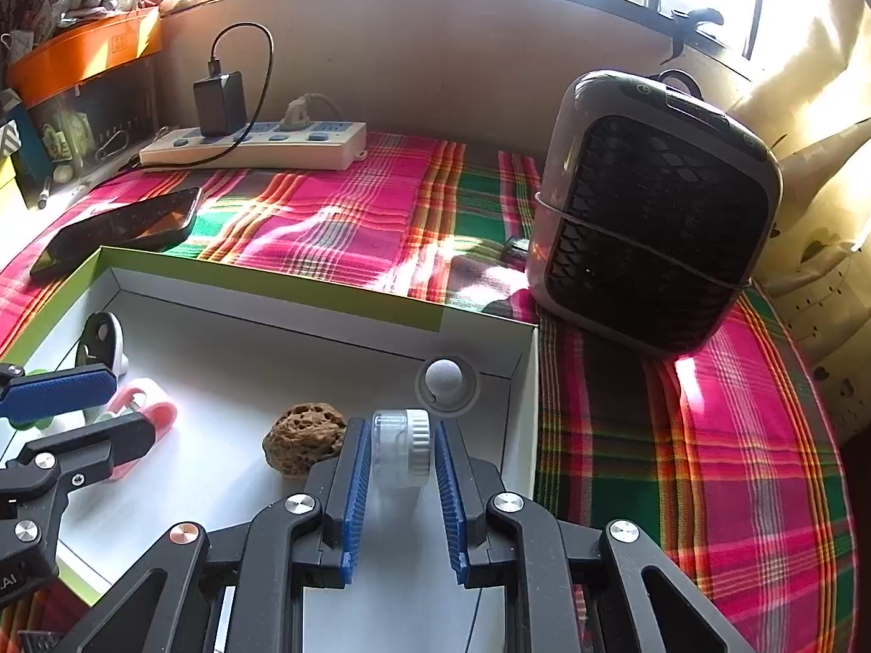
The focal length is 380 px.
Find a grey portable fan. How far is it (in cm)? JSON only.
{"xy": [651, 216], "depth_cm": 13.1}
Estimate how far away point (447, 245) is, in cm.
23.9
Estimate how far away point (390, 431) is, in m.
0.119
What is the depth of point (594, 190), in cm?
13.9
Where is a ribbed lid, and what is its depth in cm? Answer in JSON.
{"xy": [419, 445], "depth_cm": 11.6}
